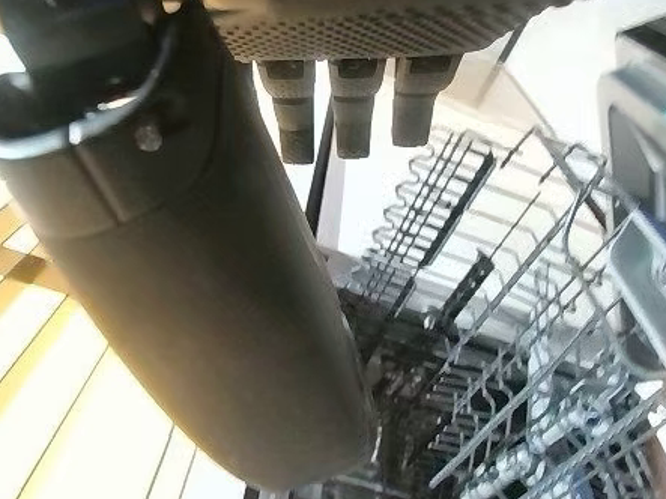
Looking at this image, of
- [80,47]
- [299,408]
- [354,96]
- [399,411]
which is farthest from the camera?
[399,411]

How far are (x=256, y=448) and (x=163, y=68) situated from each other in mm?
65

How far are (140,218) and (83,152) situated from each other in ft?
0.03

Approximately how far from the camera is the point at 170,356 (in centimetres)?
6.9

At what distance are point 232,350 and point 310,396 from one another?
0.02 meters

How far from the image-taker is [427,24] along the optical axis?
0.07 metres

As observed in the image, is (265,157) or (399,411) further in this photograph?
(399,411)

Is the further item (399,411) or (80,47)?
(399,411)

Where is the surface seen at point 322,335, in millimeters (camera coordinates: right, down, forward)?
(-2, 15, 78)

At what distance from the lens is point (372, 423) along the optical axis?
0.324 feet

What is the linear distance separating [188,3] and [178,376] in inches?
2.12

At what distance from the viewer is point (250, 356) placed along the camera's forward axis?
2.78 inches

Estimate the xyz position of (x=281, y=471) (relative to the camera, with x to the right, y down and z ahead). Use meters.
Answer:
(-0.010, 0.042, 0.087)

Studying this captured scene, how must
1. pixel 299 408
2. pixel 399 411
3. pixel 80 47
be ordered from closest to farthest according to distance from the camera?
1. pixel 80 47
2. pixel 299 408
3. pixel 399 411

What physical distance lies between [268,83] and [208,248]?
3.14 inches

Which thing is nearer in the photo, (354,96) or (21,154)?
(21,154)

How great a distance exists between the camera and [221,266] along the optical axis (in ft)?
0.20

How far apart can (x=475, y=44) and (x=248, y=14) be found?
0.04 meters

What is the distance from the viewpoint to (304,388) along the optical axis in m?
0.08

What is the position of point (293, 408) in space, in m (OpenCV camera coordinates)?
(-0.007, 0.027, 0.079)

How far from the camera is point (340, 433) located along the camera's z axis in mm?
88

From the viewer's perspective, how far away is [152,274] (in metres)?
0.06

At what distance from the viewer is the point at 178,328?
66mm
